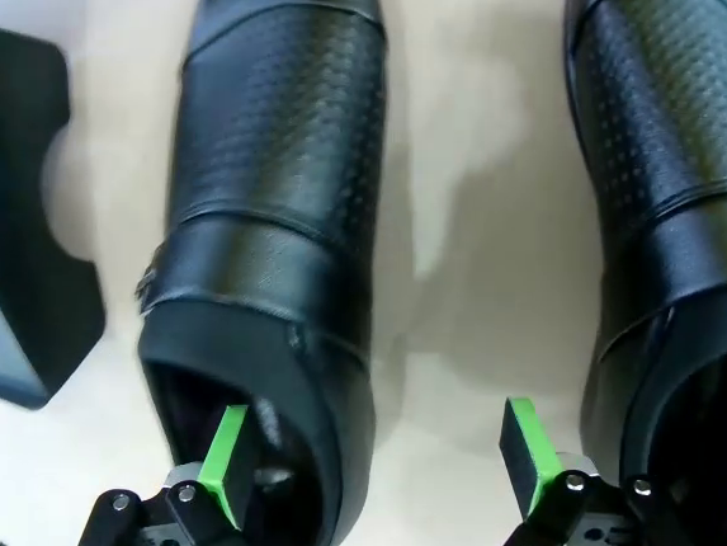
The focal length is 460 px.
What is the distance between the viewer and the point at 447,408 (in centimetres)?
20.8

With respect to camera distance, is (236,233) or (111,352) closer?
(236,233)

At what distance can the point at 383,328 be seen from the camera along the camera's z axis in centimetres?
20.2

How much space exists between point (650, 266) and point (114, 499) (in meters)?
0.145

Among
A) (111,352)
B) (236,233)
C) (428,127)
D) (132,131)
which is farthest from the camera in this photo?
(111,352)

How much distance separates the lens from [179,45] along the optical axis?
182 millimetres

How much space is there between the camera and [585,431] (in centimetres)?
17.6

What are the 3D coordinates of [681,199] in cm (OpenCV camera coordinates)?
(8.3, -2.0, 9.9)

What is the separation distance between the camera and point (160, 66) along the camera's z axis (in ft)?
0.612

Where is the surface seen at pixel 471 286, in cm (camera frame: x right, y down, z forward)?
(4.5, 0.5, 18.8)

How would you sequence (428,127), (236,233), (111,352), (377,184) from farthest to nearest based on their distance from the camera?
(111,352) → (428,127) → (377,184) → (236,233)

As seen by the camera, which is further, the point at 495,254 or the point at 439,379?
the point at 439,379

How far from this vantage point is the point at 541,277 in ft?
0.593

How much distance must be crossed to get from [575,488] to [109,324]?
0.808 ft

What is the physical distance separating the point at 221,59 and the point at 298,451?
0.410 feet

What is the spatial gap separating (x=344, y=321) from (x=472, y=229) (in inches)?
3.02

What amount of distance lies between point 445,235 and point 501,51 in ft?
0.254

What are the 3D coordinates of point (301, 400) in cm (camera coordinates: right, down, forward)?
(-1.6, 3.3, 11.6)

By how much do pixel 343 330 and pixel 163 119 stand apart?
140mm

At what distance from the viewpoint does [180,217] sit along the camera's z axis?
13.2cm

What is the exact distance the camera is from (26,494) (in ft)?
1.136

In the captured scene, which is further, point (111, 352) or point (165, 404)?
point (111, 352)

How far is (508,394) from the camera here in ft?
0.655
